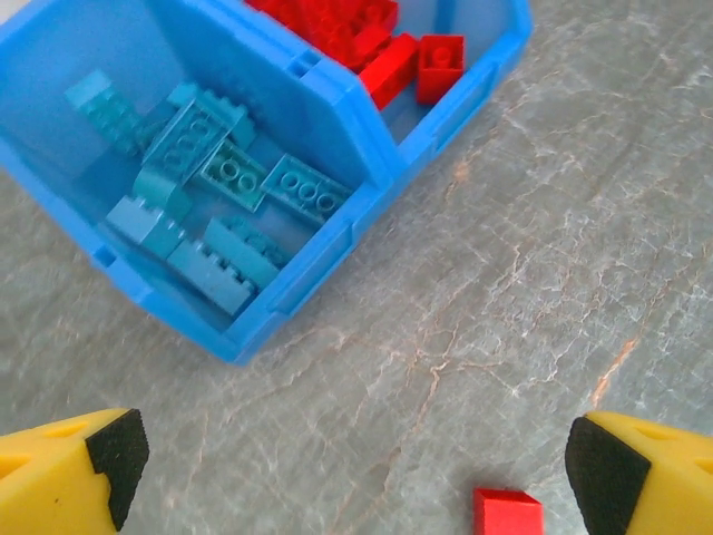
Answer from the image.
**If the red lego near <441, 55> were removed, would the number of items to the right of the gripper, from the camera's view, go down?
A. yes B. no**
A

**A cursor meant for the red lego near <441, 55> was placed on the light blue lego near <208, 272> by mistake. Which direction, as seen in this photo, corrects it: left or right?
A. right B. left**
A

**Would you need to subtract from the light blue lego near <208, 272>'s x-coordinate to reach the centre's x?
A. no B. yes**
A

